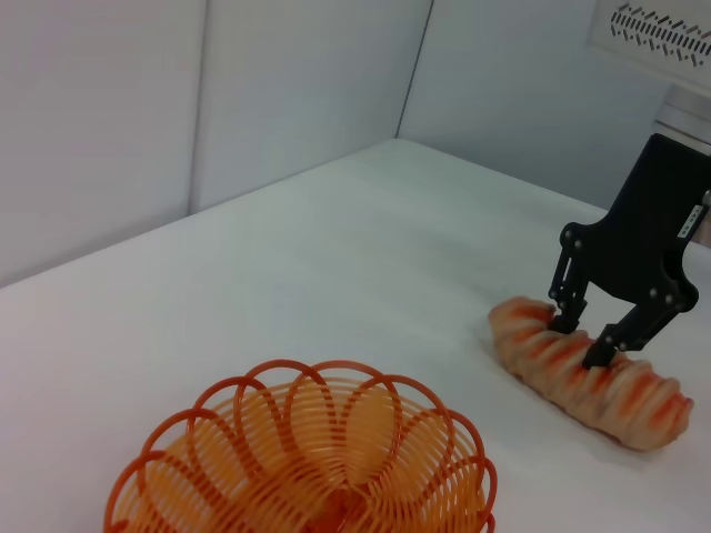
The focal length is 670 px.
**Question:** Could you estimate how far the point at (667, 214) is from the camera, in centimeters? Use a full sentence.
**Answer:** Measured from the camera, the point at (667, 214) is 33.4 cm away.

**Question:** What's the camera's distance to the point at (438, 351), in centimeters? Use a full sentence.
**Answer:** The point at (438, 351) has a depth from the camera of 44.5 cm.

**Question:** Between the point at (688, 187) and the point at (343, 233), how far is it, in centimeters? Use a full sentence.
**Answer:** Taking depth into account, the point at (343, 233) and the point at (688, 187) are 29.8 cm apart.

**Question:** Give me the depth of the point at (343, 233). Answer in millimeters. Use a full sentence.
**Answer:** Seen from the camera, the point at (343, 233) lies at a depth of 573 mm.

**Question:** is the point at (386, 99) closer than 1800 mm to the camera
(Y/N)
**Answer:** Y

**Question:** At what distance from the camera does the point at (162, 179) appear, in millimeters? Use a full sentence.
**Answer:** The camera is separated from the point at (162, 179) by 494 mm.

